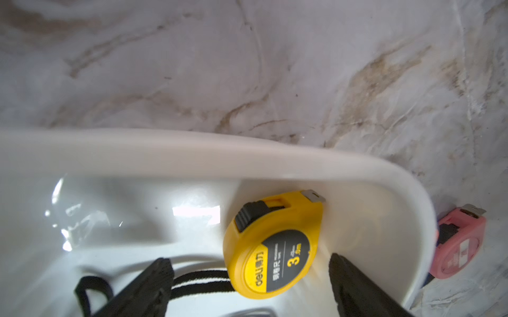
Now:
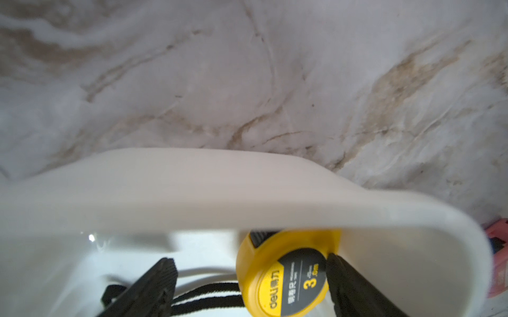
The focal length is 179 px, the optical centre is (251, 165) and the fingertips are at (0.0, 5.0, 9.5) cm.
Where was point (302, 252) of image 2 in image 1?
[286, 234]
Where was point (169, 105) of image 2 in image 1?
[158, 86]
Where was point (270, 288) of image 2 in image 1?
[255, 268]
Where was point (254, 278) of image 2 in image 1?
[239, 259]
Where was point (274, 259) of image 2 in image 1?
[259, 242]
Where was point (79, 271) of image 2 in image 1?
[49, 263]
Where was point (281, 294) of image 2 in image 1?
[266, 272]
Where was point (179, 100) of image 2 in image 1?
[169, 82]
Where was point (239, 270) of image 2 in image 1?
[225, 253]
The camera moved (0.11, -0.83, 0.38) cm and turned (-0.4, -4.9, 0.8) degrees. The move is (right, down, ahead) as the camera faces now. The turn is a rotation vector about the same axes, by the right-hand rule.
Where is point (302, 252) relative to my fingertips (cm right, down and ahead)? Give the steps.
In image 1: (286, 234)
Lens distortion: small
Without the rotation = (286, 234) rotated by (0.4, 4.9, -0.8) degrees = (303, 233)
Shift in y = 233 - 252 = -19 px
Pixels from centre = 233 - 165 = 68 px
Depth = (focal length * move down - pixels from centre * move ahead) / shift = (179 * (-0.83) - 68 * 0.38) / (-19) = (-148.57 - 25.84) / (-19) = -174.41 / (-19) = 9.2 cm
Right of the camera ~ 2.7 cm
Down from the camera ~ 4.2 cm
Offset = (right, down, depth) - fingertips = (2.7, 4.2, 9.2) - (0.0, 5.0, 9.5) = (2.7, -0.8, -0.3) cm
Would closing now pinch that exact spot? maybe
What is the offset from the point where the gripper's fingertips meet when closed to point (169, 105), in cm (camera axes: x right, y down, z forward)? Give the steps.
In image 1: (158, 86)
Lens distortion: small, but non-square pixels can throw off triangulation
Estimated depth ~ 7.9 cm
Right of the camera = (x - centre x) * depth / focal length = (169 - 251) * 7.9 / 179 = -3.6 cm
Down from the camera = (y - centre y) * depth / focal length = (105 - 165) * 7.9 / 179 = -2.6 cm
Offset = (right, down, depth) - fingertips = (-3.6, -2.6, 7.9) - (0.0, 5.0, 9.5) = (-3.6, -7.6, -1.6) cm
Would closing now pinch that exact spot? no
